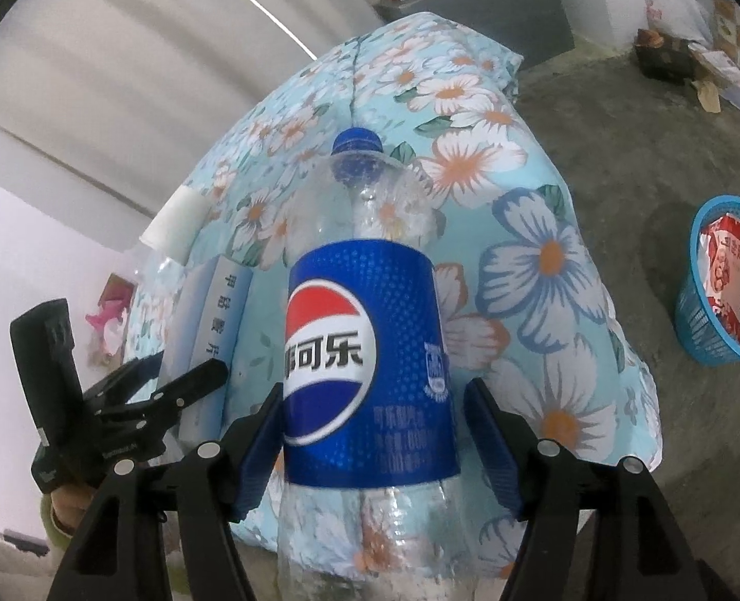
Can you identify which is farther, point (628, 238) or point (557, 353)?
point (628, 238)

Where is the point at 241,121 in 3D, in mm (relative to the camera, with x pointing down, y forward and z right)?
(-329, 479, -236)

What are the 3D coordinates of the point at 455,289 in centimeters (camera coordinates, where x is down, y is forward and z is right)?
(-0.5, 13.9, 3.8)

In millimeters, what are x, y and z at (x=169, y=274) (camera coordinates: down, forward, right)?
(-36, 361, -266)

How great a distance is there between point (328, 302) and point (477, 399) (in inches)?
2.24

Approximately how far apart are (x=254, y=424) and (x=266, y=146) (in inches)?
13.14

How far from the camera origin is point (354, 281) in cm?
9.8

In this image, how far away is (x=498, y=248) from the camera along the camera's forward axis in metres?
0.134

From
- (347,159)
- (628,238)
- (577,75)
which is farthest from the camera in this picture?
(577,75)

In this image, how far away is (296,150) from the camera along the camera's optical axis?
27.1 centimetres

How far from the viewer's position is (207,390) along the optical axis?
17.4cm

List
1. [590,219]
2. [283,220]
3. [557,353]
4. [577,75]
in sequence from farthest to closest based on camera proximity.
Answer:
[577,75]
[590,219]
[283,220]
[557,353]

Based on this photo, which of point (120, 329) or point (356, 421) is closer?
point (356, 421)

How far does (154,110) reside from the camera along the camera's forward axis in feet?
2.870

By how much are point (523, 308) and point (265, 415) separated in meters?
0.105

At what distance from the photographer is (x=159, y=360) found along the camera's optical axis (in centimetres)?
22.4

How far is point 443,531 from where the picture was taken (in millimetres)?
102

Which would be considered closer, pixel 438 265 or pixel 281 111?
pixel 438 265

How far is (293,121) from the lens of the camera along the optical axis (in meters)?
0.313

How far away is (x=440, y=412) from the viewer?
0.289 ft

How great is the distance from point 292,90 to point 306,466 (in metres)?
0.470

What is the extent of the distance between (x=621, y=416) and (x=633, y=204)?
66.7 cm

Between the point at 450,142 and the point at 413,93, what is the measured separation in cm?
8.5
